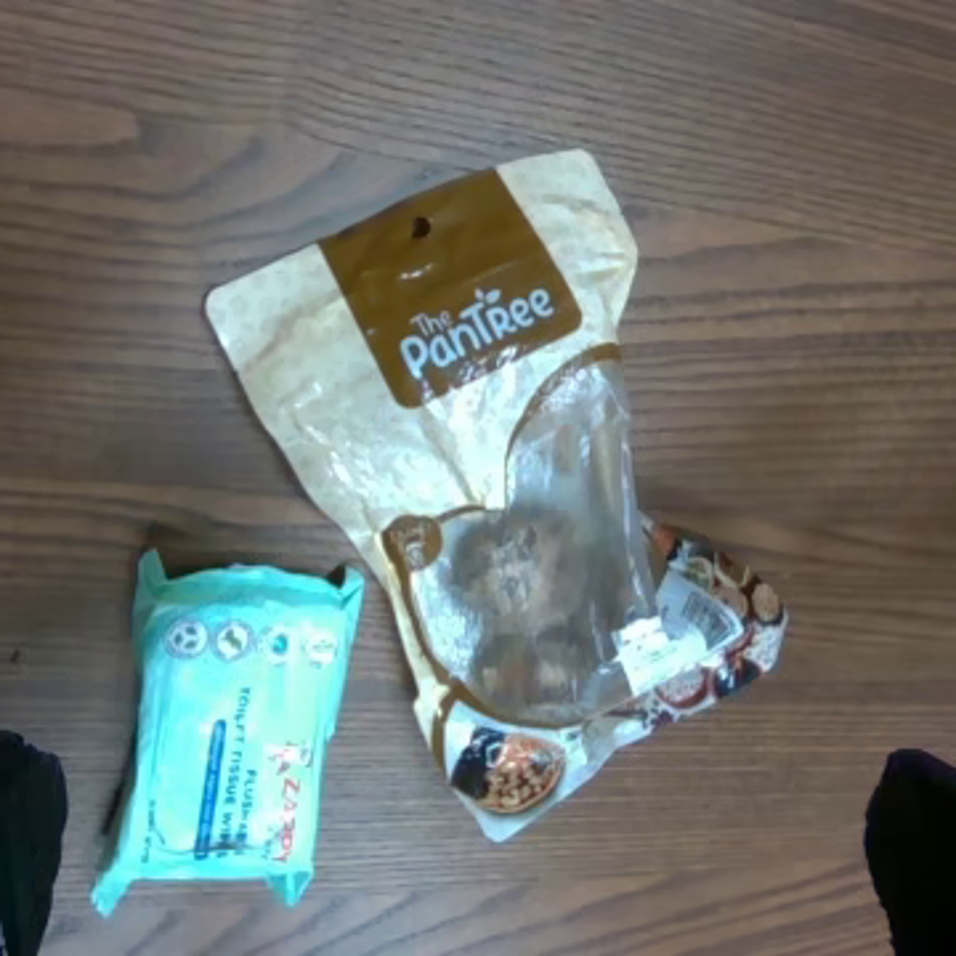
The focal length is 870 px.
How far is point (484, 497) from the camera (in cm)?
30.8
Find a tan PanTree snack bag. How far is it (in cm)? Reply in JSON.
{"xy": [420, 341], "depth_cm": 28.5}
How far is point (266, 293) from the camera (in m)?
0.290
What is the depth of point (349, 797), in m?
0.336
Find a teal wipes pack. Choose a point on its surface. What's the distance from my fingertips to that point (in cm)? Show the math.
Where the fingertips would meet: at (449, 785), depth ≈ 9.5 cm
Teal wipes pack: at (245, 628), depth ≈ 29.3 cm
Forward = object depth − fingertip depth = 29.3 − 9.5 = 19.8 cm
Right of the fingertips ≈ -7.1 cm
Down from the fingertips ≈ 1.6 cm
Distance = √(forward² + right² + down²) = √(19.8² + (-7.1)² + 1.6²) = 21.1 cm
